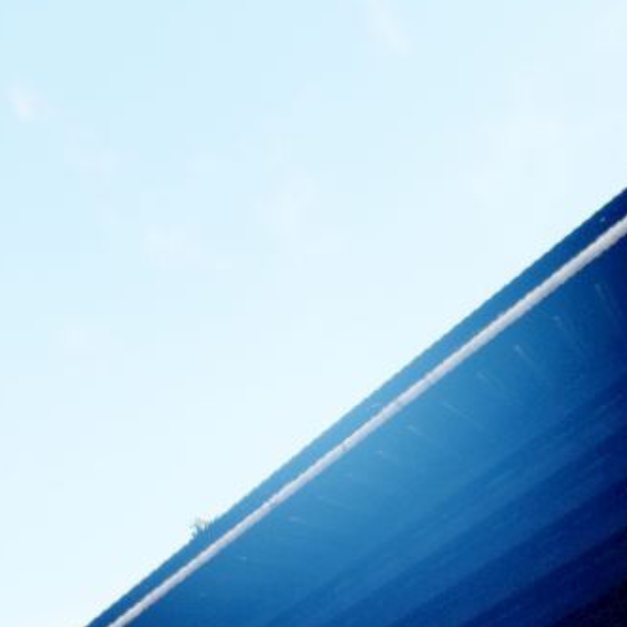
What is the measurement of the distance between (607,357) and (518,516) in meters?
1.12

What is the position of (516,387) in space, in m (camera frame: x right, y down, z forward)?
(1.21, 0.47, 3.65)

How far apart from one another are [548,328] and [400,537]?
1.76m

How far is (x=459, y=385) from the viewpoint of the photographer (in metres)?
3.11

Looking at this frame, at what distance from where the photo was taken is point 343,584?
4142mm

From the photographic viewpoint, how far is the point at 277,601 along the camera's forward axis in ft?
14.4

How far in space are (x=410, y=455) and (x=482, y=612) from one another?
1.06m

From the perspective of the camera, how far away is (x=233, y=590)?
163 inches

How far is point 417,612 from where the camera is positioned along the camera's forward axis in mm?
3758

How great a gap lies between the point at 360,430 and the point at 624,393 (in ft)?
5.51

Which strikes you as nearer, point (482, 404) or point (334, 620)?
point (482, 404)

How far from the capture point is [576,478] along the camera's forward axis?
3.58 meters

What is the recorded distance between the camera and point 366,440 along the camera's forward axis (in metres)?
3.14

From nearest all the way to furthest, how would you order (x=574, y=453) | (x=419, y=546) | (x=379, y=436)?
(x=379, y=436) < (x=574, y=453) < (x=419, y=546)

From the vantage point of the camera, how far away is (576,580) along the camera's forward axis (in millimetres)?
3333

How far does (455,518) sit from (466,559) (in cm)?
28

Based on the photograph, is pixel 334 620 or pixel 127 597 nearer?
pixel 127 597

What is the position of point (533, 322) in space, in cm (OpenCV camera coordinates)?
(105, 7, 298)

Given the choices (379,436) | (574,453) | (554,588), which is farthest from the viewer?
(574,453)

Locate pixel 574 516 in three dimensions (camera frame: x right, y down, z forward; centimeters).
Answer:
(154, 122, 349)

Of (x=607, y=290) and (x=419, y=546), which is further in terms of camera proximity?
(x=419, y=546)

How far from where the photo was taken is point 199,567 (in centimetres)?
341

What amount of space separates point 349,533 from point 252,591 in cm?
88
